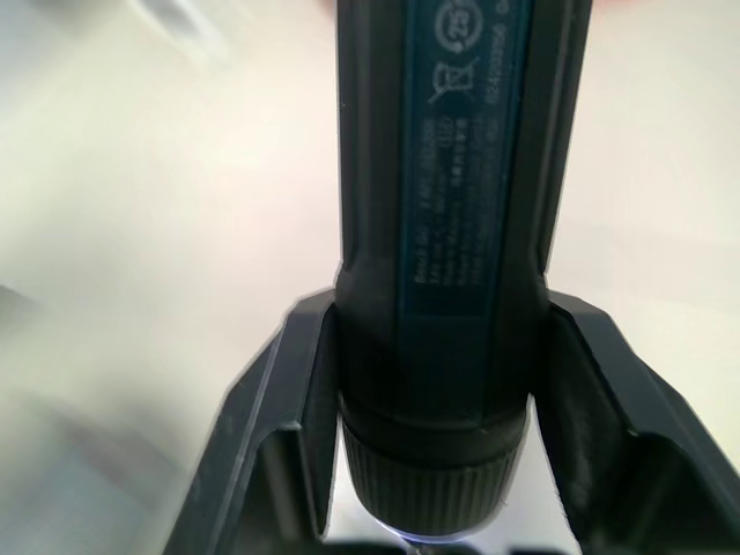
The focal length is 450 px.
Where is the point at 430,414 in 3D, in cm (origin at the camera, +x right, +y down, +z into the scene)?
(1.1, 2.4, 7.8)

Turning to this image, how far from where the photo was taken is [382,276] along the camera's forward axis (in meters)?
0.07

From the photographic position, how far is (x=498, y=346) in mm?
71

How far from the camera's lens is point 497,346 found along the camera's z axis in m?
0.07

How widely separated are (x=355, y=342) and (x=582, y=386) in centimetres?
3.5

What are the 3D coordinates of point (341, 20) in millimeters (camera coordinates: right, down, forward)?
(-4, -35, 62)

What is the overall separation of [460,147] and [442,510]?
2.63 inches

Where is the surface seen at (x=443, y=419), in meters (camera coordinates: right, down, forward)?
(0.013, 0.025, 0.078)

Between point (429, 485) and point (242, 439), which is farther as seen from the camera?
point (429, 485)

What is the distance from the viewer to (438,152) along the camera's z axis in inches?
2.41

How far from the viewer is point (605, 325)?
0.07 metres

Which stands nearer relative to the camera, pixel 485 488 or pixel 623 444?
pixel 623 444

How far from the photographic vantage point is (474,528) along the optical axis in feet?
0.30

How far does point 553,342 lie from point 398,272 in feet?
0.10

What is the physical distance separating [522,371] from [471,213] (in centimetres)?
3.0

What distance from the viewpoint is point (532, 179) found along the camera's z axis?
62 mm

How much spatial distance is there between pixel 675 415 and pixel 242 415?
5.8 centimetres

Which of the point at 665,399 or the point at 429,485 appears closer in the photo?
the point at 665,399

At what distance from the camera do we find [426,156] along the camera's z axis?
0.203ft

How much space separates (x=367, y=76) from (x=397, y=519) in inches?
3.19

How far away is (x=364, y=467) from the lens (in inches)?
3.44
